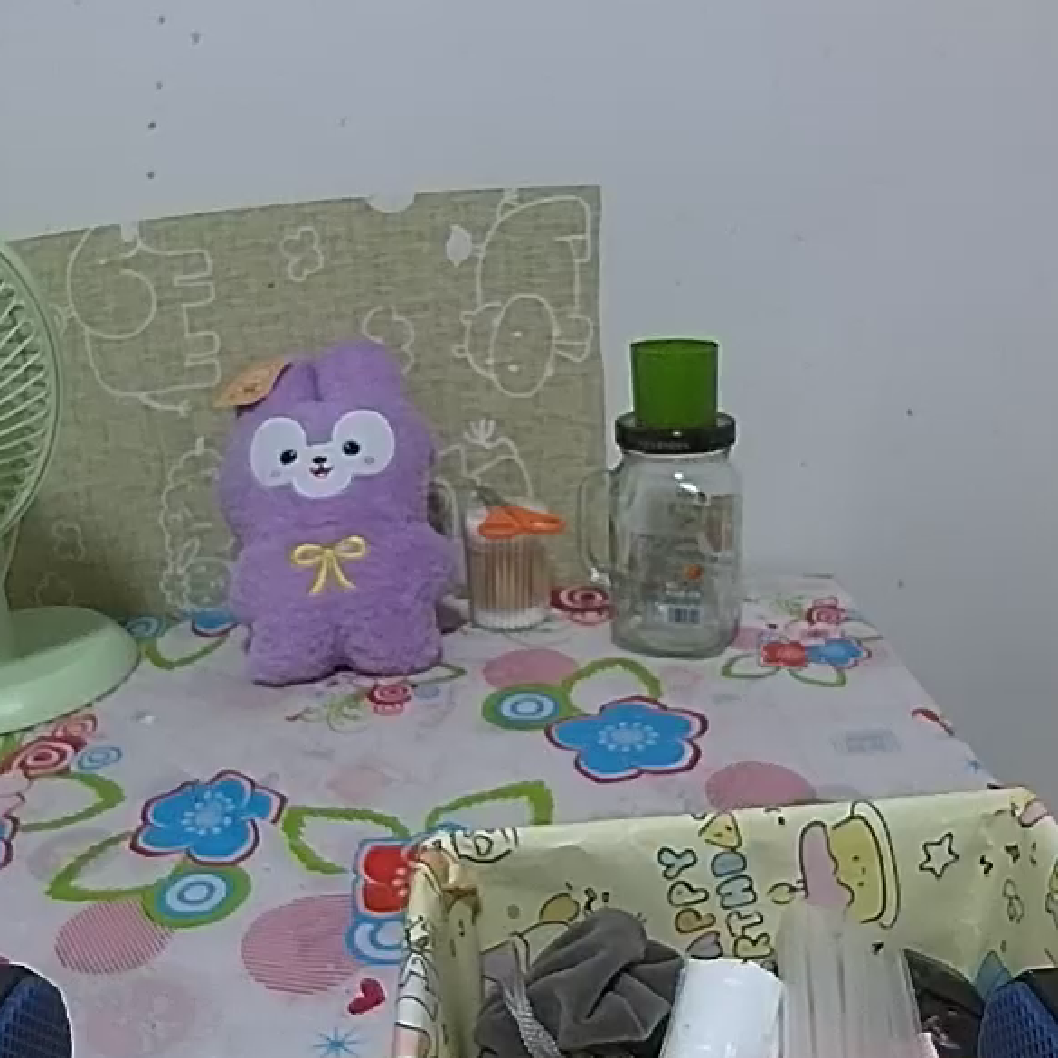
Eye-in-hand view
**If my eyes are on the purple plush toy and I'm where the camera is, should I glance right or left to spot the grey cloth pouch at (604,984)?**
right

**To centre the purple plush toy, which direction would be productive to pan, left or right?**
left

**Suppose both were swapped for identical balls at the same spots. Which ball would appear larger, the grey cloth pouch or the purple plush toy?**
the grey cloth pouch

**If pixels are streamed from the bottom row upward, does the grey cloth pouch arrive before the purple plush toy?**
yes

